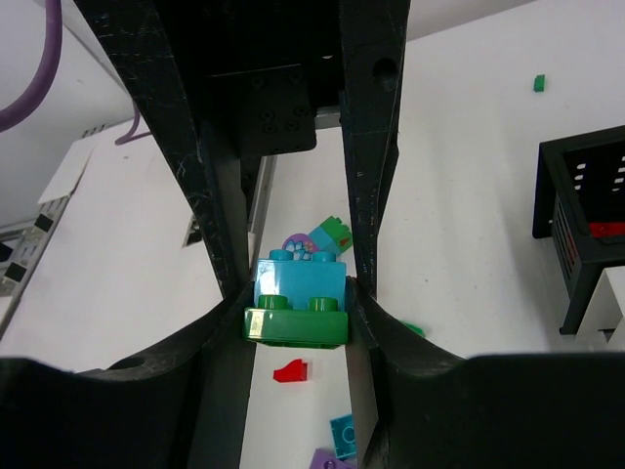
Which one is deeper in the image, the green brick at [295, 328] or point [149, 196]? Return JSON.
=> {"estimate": "point [149, 196]"}
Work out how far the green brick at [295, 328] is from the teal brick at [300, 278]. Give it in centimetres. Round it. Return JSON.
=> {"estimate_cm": 2}
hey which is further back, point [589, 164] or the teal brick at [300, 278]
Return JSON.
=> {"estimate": "point [589, 164]"}
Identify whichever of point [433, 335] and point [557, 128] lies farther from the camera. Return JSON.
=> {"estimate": "point [557, 128]"}
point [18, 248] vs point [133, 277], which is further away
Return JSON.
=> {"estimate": "point [18, 248]"}
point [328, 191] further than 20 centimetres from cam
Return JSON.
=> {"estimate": true}
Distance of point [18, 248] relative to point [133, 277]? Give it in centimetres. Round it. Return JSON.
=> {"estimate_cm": 36}
